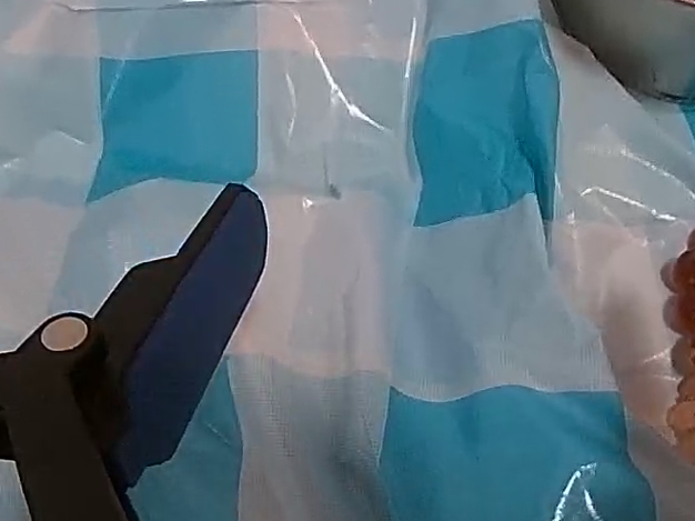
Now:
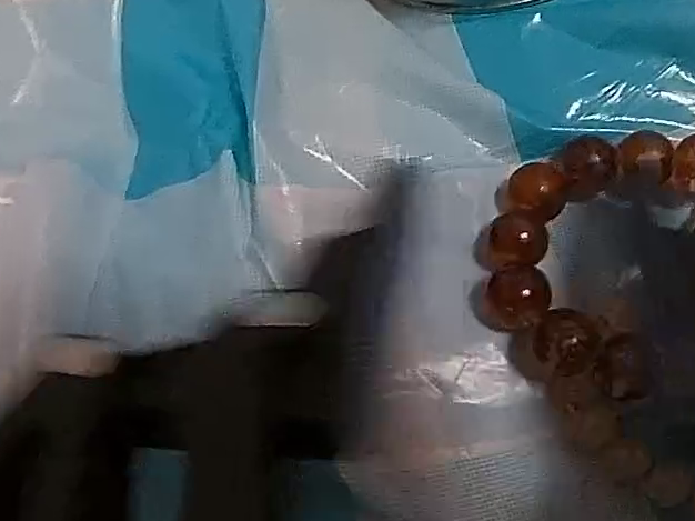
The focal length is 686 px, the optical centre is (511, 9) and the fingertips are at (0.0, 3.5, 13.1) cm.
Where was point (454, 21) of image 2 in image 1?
[682, 110]
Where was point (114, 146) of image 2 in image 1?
[402, 182]
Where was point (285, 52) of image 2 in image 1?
[569, 124]
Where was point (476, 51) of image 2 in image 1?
out of view
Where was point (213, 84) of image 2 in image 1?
[507, 143]
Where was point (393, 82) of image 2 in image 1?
[646, 154]
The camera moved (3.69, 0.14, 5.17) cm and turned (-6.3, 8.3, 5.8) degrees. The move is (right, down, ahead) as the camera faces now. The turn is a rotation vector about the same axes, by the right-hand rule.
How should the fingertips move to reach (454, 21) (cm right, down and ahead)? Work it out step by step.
In image 1: (682, 110)
Lens distortion: small
With the camera's turn undone = (682, 110) rotated by (6.3, -8.3, -5.8) degrees = (584, 20)
Shift in x = 584 - 454 = 130 px
Pixels from centre = 584 - 511 = 73 px
Depth = (focal length × move right - pixels from centre × move ahead) / shift = (686 × 3.69 - 73 × 5.17) / 130 = (2531.34 - 377.41) / 130 = 2153.93 / 130 = 16.6 cm
Right of the camera = (x - centre x) × depth / focal length = (454 - 511) × 16.6 / 686 = -1.4 cm
Down from the camera = (y - centre y) × depth / focal length = (21 - 9) × 16.6 / 686 = 0.3 cm
Offset = (right, down, depth) - fingertips = (-1.4, 0.3, 16.6) - (0.0, 3.5, 13.1) = (-1.4, -3.2, 3.5) cm
Between the fingers? no
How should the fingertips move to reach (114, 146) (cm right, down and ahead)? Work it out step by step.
In image 1: (402, 182)
Lens distortion: too large to triangulate
Depth ≈ 13.3 cm
Right of the camera ≈ -8.9 cm
Down from the camera ≈ 3.1 cm
Offset = (right, down, depth) - fingertips = (-8.9, 3.1, 13.3) - (0.0, 3.5, 13.1) = (-8.9, -0.4, 0.2) cm
Between the fingers? no
